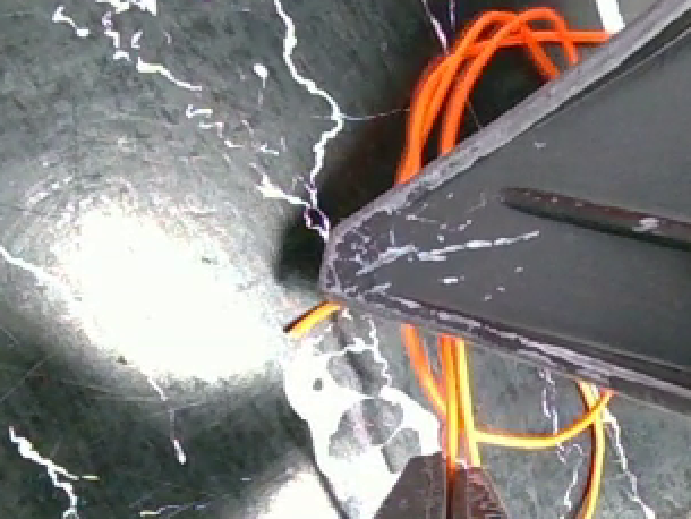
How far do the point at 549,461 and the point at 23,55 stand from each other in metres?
0.130

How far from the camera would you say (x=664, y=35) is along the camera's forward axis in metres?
0.126

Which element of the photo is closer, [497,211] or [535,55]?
[497,211]

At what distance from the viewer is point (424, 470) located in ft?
0.463

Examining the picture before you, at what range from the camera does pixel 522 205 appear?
0.138 m

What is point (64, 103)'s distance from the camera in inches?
6.11

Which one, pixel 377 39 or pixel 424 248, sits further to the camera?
pixel 377 39

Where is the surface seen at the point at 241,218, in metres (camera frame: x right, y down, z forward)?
(-0.018, -0.007, 0.166)

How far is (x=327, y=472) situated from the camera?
0.173 metres

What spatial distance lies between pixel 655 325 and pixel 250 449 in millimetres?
80

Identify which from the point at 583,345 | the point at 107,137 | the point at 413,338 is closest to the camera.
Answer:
the point at 583,345

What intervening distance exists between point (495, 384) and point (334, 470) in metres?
0.040

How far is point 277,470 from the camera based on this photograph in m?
0.169

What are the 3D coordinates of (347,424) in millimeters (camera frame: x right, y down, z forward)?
(1, 33, 175)

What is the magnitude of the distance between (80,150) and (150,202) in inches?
0.54

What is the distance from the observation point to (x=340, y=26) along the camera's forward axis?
17.3 centimetres

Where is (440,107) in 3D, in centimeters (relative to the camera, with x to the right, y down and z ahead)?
(1.9, -3.0, 17.9)

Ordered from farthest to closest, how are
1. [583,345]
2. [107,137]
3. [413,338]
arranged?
[413,338] > [107,137] > [583,345]

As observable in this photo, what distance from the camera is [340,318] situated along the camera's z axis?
17.4cm

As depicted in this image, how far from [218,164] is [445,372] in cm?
5.8

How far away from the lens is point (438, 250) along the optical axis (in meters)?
0.145
